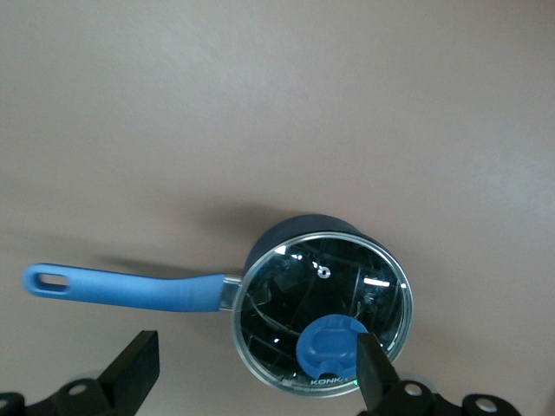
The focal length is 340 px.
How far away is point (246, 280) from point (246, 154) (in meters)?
0.137

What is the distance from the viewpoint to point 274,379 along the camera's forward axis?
12.59 inches

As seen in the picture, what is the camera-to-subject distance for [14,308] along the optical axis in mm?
382

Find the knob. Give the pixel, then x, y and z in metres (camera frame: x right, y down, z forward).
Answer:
(329, 345), at (0.038, 0.105, 0.262)

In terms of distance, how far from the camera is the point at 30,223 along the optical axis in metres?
0.363

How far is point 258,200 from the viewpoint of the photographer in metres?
0.374

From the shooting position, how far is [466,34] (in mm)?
349

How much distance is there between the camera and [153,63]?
337 millimetres

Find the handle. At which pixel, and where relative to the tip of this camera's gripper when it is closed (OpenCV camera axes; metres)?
[121,288], offset (-0.124, 0.002, 0.118)

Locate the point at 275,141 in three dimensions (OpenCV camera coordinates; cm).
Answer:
(-0.5, -7.5, 36.1)

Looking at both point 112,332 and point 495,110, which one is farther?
point 112,332

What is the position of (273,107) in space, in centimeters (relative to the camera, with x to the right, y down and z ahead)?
(-0.7, -10.9, 35.4)

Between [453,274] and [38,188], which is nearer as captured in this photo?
[38,188]

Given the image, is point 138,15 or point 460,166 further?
point 460,166

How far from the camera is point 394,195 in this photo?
382mm

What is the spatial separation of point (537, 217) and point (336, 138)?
0.265 m

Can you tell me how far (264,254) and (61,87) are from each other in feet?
0.872

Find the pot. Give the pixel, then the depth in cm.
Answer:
[322,303], 30.5 cm

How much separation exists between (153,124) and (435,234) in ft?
1.116

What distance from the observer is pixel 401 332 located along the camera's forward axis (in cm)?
31.6
